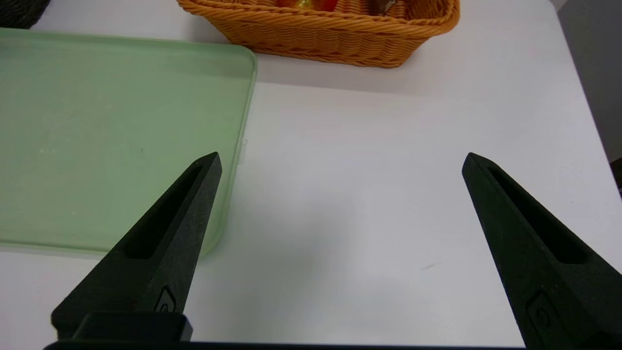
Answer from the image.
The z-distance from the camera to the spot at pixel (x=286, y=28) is 336 millimeters.
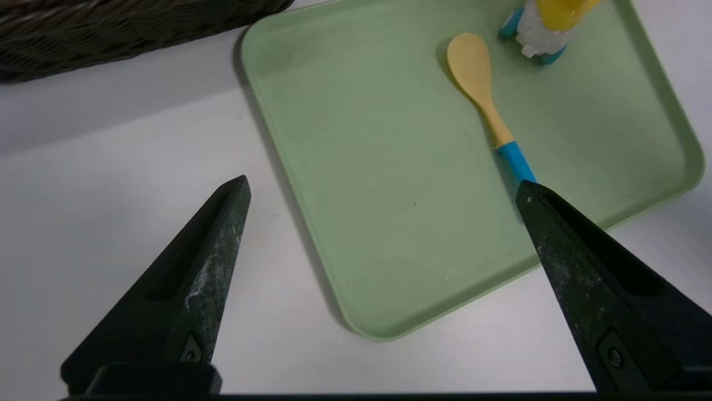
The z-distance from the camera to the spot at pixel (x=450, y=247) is 293 millimeters.
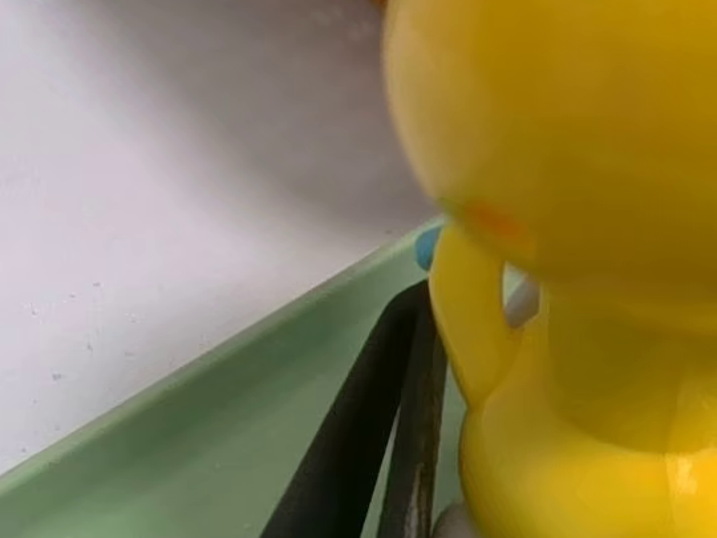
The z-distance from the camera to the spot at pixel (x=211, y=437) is 157 millimeters.
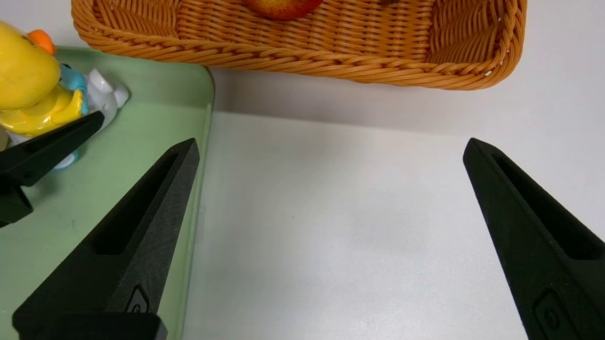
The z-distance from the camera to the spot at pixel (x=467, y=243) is 284 millimeters.
